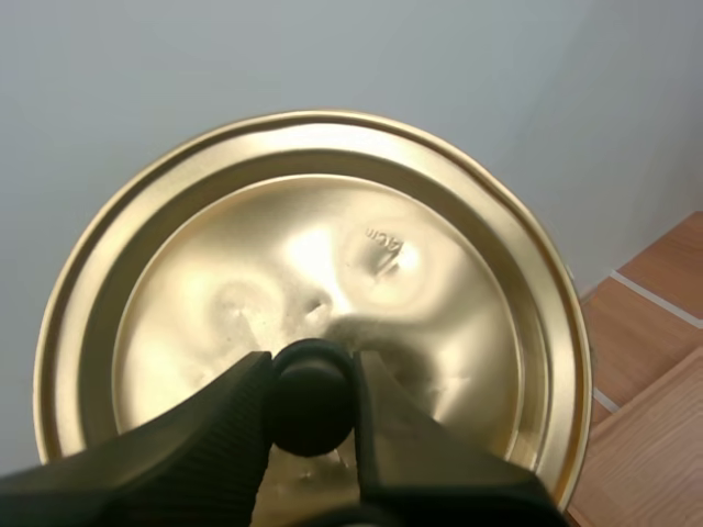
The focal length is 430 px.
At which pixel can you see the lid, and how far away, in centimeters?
[309,265], 14.2 centimeters

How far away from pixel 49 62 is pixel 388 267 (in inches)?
7.98

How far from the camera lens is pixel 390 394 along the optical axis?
0.093 metres

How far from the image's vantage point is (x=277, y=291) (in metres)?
0.142

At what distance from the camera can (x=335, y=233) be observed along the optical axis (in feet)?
0.467

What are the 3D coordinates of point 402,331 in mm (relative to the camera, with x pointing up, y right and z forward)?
(-24, 15, 142)

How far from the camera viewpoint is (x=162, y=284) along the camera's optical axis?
0.142m

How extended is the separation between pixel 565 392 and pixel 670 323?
21.57 inches

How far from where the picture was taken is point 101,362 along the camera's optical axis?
0.141 m

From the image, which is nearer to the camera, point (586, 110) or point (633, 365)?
point (586, 110)

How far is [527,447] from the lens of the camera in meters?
0.135

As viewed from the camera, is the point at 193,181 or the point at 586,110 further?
the point at 586,110

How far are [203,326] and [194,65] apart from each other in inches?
6.73

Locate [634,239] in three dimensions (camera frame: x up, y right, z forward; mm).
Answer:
(26, 405, 620)

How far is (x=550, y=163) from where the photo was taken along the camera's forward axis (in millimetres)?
440

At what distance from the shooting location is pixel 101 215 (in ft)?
0.444

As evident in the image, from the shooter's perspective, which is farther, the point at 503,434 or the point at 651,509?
the point at 651,509

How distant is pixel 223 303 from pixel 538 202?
1.351ft
